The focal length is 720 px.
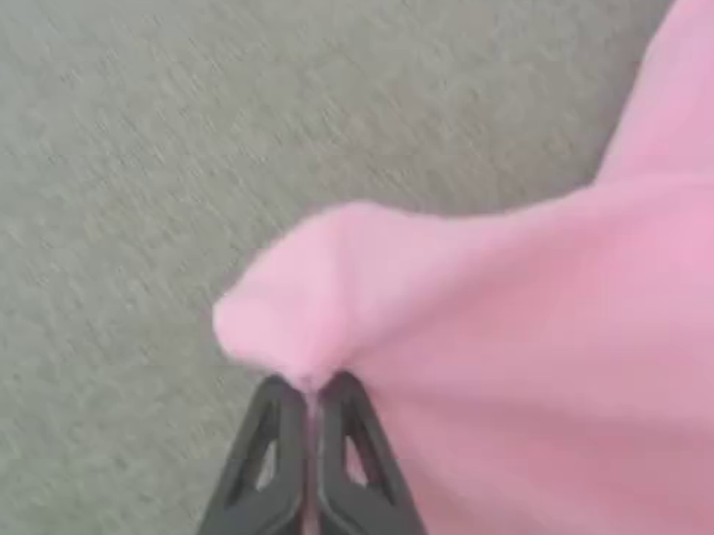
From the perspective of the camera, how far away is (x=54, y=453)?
148mm

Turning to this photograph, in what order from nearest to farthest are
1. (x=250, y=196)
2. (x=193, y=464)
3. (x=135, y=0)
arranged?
(x=193, y=464), (x=250, y=196), (x=135, y=0)

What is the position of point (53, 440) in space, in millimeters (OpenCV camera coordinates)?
(-65, 37, 150)

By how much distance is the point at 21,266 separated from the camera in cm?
17.5

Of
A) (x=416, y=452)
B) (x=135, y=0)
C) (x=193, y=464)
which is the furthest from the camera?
(x=135, y=0)

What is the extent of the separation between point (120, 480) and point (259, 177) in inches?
3.18

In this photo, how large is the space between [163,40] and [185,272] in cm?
8.7

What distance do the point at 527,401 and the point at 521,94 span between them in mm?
102

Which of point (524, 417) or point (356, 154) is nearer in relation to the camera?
point (524, 417)

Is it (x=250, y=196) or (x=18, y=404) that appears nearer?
(x=18, y=404)

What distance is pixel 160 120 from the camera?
7.83 inches

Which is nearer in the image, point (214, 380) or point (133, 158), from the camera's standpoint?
point (214, 380)

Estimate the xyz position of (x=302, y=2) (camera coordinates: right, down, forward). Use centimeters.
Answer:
(-1.8, -8.1, 22.4)

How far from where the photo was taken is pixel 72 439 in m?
0.150

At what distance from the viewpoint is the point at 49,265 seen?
17.4cm

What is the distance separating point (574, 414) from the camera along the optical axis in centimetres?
12.3

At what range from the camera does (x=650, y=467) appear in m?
0.122

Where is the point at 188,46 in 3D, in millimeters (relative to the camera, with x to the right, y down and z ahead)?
(-51, -66, 216)

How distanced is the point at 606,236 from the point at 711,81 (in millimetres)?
62

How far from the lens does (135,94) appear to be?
205 millimetres

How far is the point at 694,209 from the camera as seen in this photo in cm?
13.5

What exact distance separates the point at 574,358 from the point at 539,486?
2.2 cm

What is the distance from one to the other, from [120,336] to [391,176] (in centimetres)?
7.6
